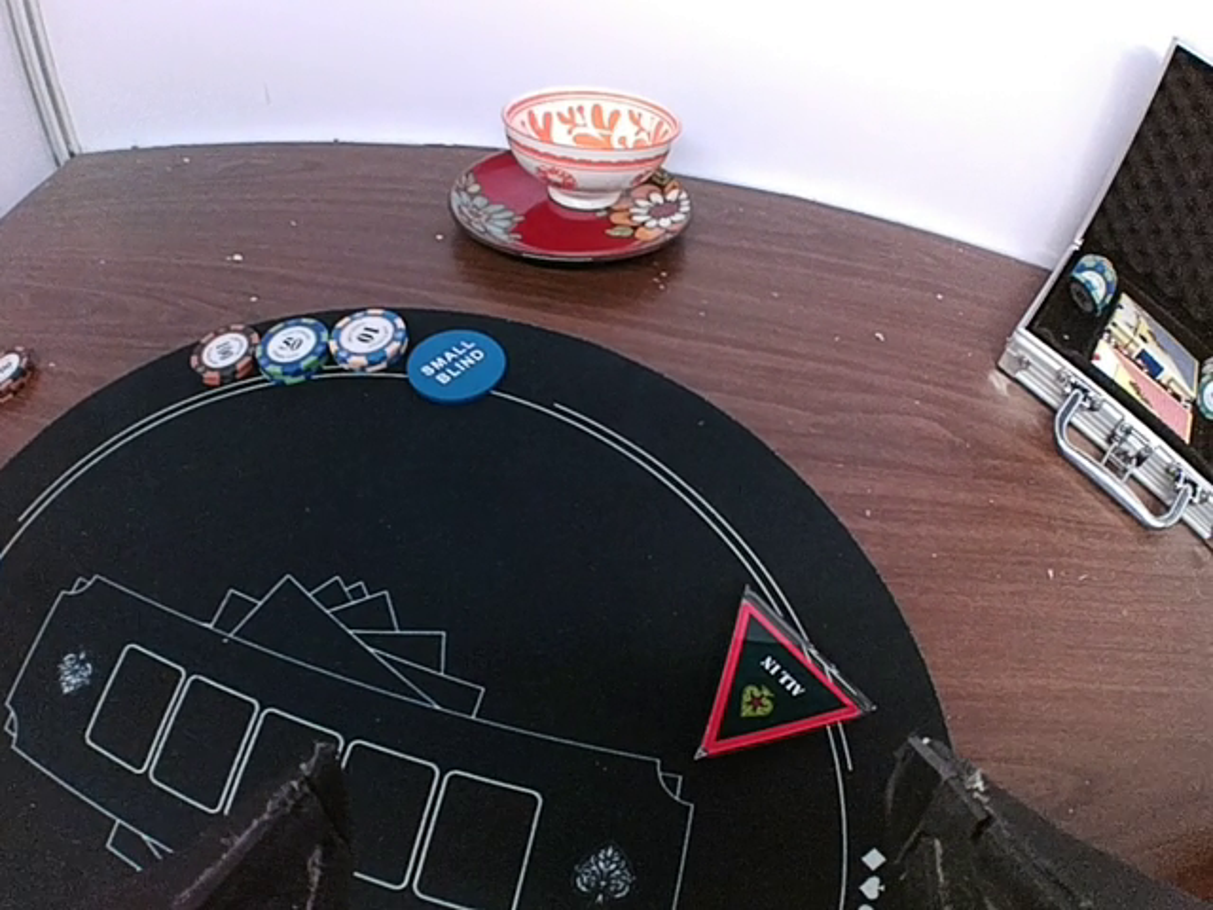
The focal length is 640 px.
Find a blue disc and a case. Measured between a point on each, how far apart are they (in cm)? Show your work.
Blue disc: pixel (457, 364), depth ≈ 30.4 cm
Case: pixel (1147, 222), depth ≈ 38.0 cm
Gap in the image plane ≈ 53.5 cm
Depth gap = 38.0 − 30.4 = 7.6 cm
Distance = √(gap in the image plane² + depth gap²) = √(53.5² + 7.6²) = 54.0 cm
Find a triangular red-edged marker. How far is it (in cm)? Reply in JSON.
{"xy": [781, 691], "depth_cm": 21.8}
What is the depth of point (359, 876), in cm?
16.4
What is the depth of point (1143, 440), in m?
0.297
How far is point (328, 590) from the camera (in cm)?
22.8
